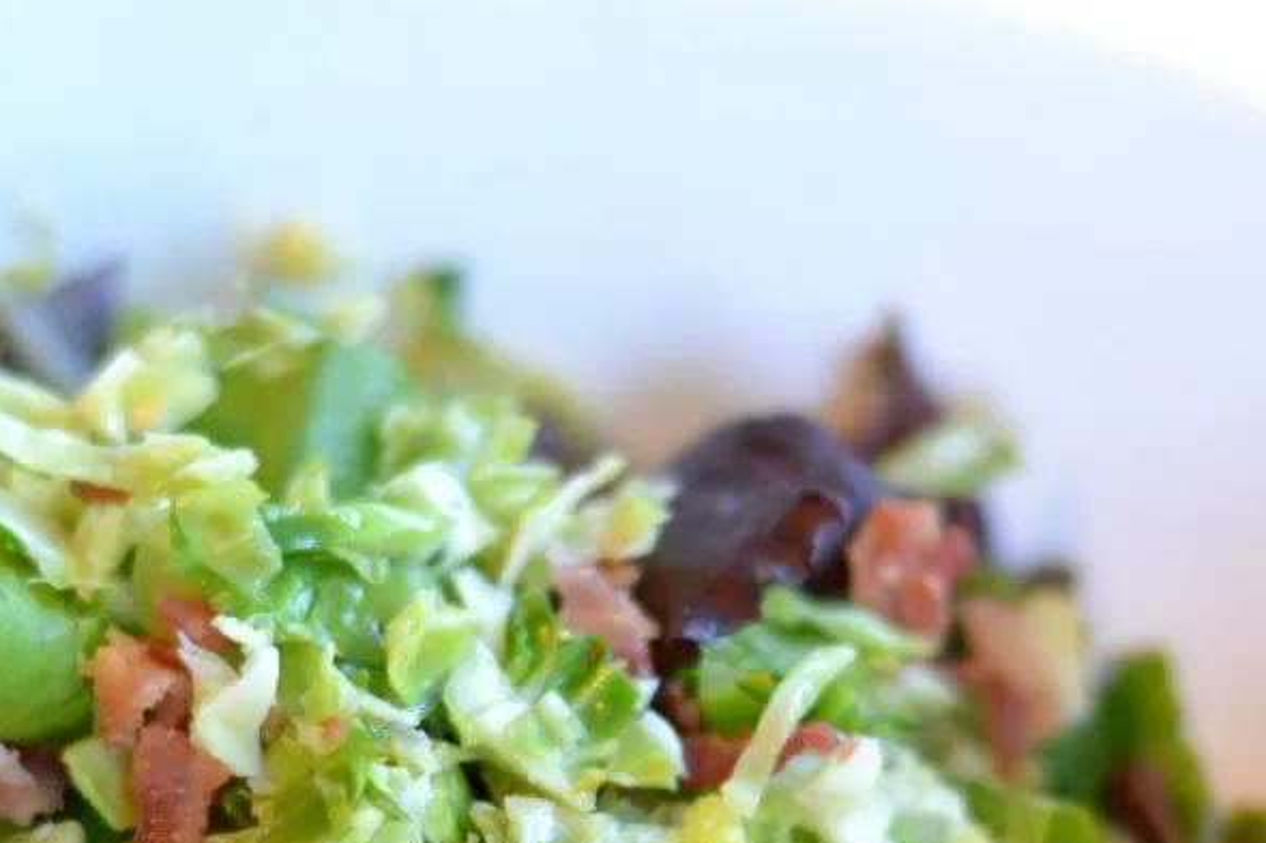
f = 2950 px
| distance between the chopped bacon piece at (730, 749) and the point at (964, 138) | 102 mm. |
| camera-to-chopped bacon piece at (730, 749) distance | 323 mm. |
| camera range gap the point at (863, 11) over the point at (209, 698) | 75 mm. |
